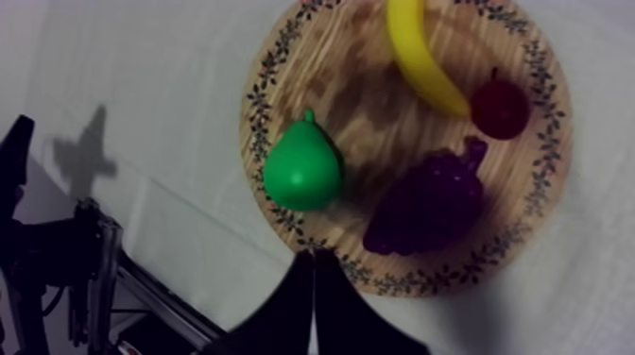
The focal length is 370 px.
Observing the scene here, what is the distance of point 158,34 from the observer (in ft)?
1.36

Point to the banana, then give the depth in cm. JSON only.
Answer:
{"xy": [426, 58], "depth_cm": 27.5}

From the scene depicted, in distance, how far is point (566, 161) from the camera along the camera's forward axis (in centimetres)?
25.8

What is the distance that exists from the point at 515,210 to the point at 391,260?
0.12 metres

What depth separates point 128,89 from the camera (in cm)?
43.4

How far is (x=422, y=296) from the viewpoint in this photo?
1.007ft

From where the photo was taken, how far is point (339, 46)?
33.3cm

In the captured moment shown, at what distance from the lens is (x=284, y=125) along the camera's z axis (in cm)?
35.0

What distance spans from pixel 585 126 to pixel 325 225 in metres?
0.26

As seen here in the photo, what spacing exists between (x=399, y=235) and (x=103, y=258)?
40.2 cm

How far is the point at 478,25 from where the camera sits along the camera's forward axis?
0.929 ft

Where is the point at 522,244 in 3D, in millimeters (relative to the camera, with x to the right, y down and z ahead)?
(162, 55, 274)

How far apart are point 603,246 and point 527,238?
83 millimetres

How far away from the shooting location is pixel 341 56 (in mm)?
333

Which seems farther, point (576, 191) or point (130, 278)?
point (130, 278)

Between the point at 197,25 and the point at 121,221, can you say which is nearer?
the point at 197,25

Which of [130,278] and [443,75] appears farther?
[130,278]

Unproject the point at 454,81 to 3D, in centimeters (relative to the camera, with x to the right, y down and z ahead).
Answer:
(11.0, -8.5, 29.9)
